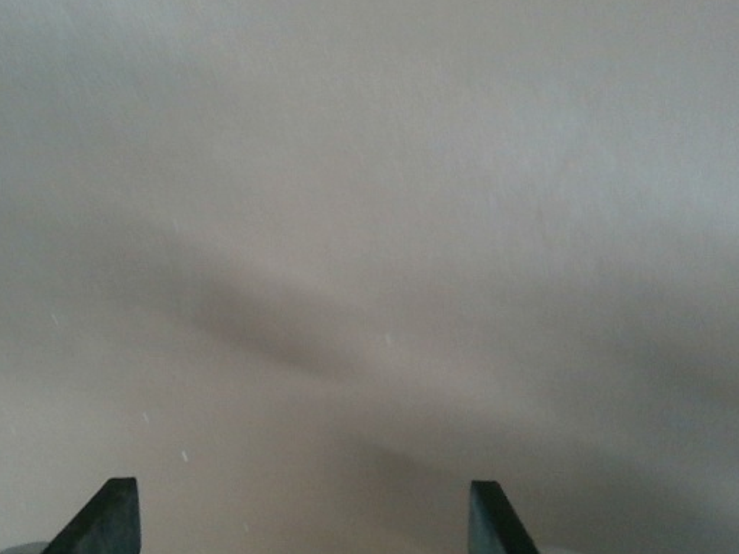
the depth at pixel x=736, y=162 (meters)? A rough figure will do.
Close to 0.24 m.

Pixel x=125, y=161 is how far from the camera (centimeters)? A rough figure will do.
22 cm.

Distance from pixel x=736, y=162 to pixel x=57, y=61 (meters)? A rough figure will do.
0.27 m or so.

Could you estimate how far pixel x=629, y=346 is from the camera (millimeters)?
That's 253 mm.

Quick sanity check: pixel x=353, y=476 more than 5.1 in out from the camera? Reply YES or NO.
YES

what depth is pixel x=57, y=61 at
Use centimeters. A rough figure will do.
Approximately 21 cm.

